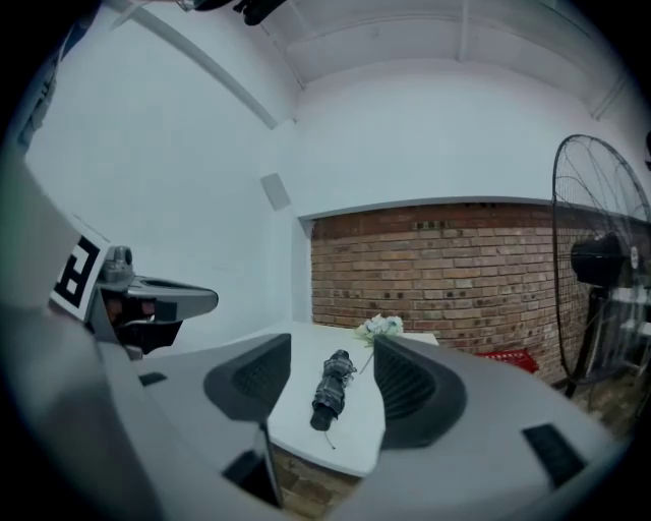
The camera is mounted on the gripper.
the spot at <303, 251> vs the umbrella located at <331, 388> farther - the spot at <303, 251>
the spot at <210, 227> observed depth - 595 millimetres
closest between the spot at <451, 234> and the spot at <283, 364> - the spot at <283, 364>
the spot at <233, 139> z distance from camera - 663 millimetres
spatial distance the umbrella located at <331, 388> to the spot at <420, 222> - 944 millimetres
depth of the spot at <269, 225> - 955 millimetres
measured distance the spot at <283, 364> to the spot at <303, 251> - 972 millimetres
